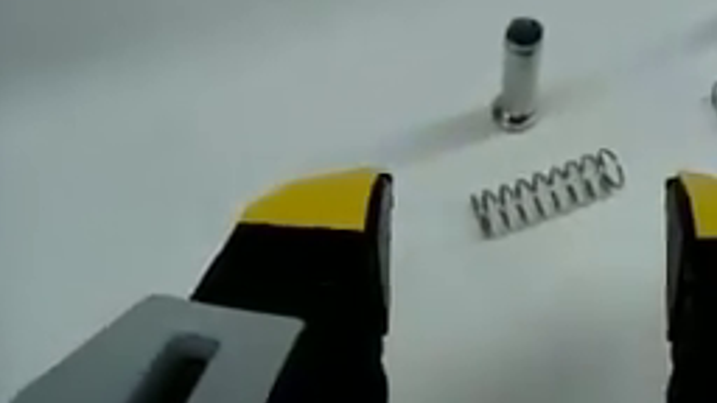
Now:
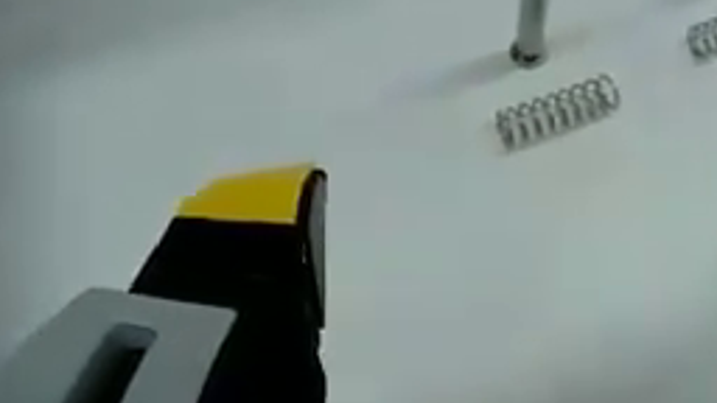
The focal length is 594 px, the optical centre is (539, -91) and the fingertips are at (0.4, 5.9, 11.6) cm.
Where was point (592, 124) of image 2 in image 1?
[590, 206]
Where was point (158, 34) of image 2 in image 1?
[101, 61]
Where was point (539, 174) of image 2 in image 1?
[523, 267]
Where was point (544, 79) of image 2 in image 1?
[533, 150]
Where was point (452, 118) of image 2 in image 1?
[426, 187]
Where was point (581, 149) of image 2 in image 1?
[575, 235]
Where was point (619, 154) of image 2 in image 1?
[622, 245]
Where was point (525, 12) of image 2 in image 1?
[510, 71]
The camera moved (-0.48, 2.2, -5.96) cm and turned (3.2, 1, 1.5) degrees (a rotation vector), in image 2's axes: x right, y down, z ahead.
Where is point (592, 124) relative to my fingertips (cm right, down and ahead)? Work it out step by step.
Same point in image 1: (590, 206)
Lens distortion: too large to triangulate
Estimated depth ≈ 24.7 cm
Right of the camera ≈ 2.3 cm
Down from the camera ≈ 9.4 cm
From the fingertips = (right, down, depth) - fingertips = (2.3, 9.4, 24.7) - (0.4, 5.9, 11.6) = (1.9, 3.5, 13.1) cm
Would the fingertips close on that exact spot? no
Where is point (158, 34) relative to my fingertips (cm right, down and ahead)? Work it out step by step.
Same point in image 1: (101, 61)
Lens distortion: too large to triangulate
Estimated depth ≈ 25.6 cm
Right of the camera ≈ -19.7 cm
Down from the camera ≈ 6.5 cm
From the fingertips = (right, down, depth) - fingertips = (-19.7, 6.5, 25.6) - (0.4, 5.9, 11.6) = (-20.1, 0.6, 14.0) cm
Would the fingertips close on that exact spot? no
